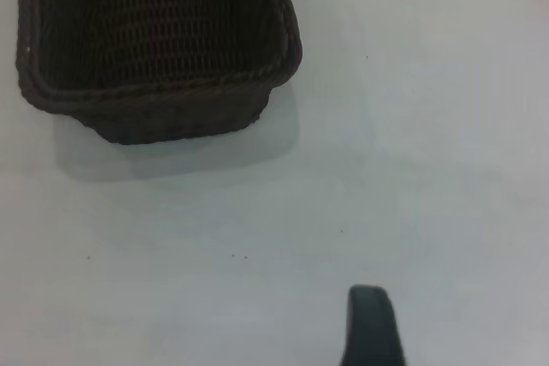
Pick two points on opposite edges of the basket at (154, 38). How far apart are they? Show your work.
Physical size ≈ 19.4 cm
Edges: (18, 40), (300, 40)
Size in the image = 300 − 18 = 282 px
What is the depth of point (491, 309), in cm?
45.5
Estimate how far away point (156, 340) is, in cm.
42.9
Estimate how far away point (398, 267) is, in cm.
46.7
